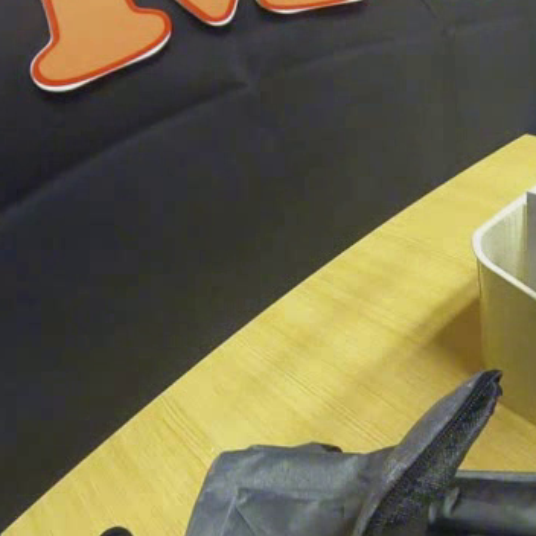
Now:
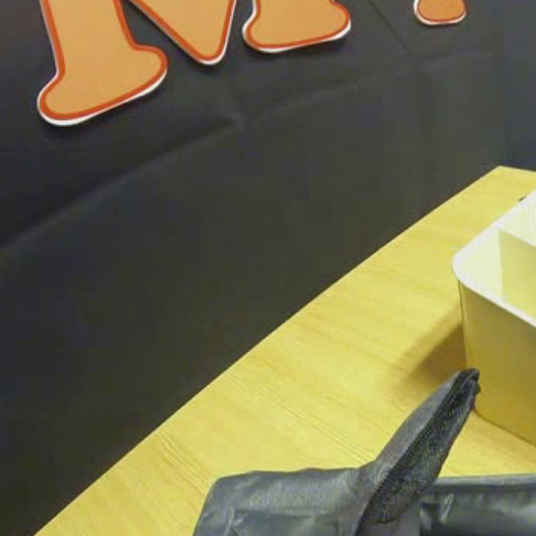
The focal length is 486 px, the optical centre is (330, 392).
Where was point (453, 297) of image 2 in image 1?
[470, 270]
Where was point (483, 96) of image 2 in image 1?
[512, 63]
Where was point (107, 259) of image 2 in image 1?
[107, 226]
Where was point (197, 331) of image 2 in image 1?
[203, 298]
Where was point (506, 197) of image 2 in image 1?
[532, 167]
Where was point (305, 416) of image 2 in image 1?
[311, 389]
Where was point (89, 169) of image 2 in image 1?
[86, 134]
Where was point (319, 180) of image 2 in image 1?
[335, 143]
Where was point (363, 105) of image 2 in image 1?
[384, 67]
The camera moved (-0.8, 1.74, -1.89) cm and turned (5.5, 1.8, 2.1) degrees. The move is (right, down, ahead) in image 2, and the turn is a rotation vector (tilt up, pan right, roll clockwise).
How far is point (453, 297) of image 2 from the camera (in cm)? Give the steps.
In image 1: (470, 270)
Lens distortion: too large to triangulate
Depth by eye ~ 61.7 cm
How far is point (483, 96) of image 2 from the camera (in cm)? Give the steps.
In image 1: (512, 63)
Lens distortion: too large to triangulate
Depth by eye ~ 66.8 cm
